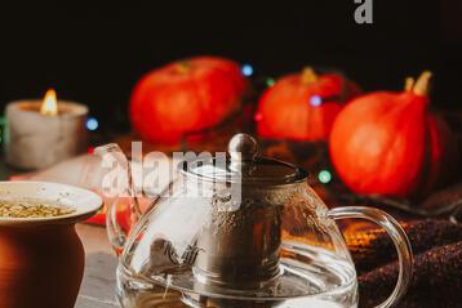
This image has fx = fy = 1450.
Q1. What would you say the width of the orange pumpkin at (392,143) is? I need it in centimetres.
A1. 12.5 centimetres.

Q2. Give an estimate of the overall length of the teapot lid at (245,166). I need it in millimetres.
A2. 83 millimetres.

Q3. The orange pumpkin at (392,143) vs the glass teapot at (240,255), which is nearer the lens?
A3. The glass teapot.

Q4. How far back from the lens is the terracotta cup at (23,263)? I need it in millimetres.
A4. 951 millimetres.

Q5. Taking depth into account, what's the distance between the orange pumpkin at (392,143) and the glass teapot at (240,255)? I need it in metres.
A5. 0.526 metres.

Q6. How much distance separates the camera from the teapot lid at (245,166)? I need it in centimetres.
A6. 99.2 centimetres.

